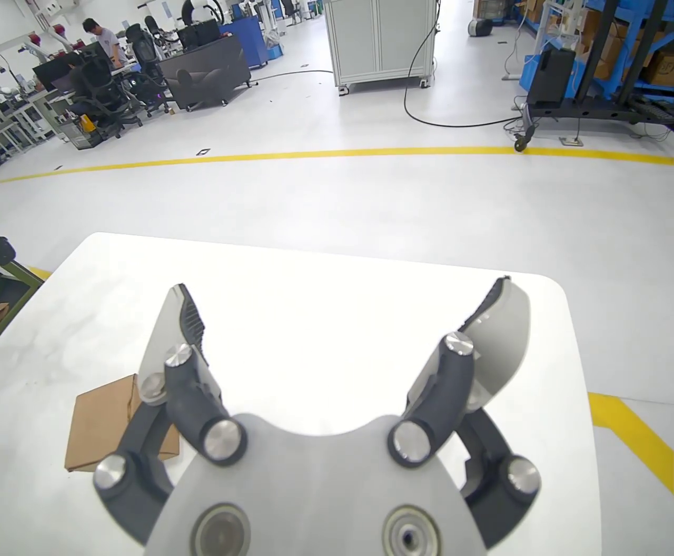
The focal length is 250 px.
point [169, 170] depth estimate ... 2.10m.
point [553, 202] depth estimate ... 1.19m.
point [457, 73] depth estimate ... 2.50m.
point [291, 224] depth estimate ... 1.41m.
